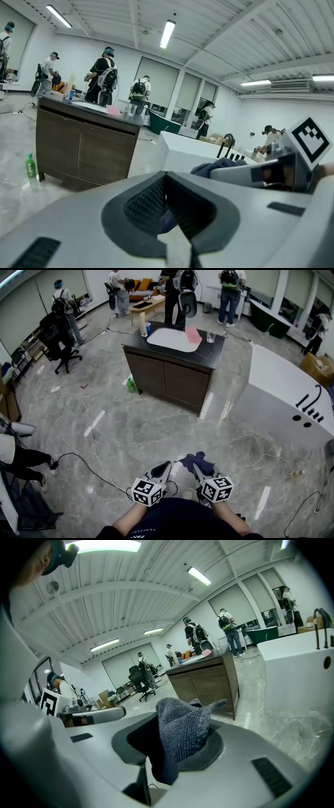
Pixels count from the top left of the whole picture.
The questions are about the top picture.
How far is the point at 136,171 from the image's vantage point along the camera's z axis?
149.3 centimetres

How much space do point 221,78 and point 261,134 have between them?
2704mm

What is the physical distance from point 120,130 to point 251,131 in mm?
5007

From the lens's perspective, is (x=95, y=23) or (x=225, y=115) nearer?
(x=95, y=23)

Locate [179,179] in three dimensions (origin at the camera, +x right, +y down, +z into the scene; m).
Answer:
(0.011, 0.040, 0.098)

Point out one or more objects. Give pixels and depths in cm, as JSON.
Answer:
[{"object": "cabinet", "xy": [82, 149], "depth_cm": 69.5}]

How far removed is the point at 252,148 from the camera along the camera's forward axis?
12.785 ft

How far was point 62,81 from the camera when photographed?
121.90 inches

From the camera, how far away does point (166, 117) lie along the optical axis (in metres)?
4.439

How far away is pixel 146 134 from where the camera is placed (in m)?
3.320

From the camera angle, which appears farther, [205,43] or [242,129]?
[242,129]

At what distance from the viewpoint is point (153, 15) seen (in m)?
1.751

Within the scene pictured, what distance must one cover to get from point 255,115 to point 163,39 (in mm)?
4372

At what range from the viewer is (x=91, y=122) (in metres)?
0.668

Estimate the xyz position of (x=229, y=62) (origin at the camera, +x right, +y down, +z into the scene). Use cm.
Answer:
(199.7, -215.7, 290.4)

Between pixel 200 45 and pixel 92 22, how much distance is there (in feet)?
11.415

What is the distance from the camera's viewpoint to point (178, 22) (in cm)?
187.4

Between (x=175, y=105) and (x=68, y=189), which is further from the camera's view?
(x=175, y=105)
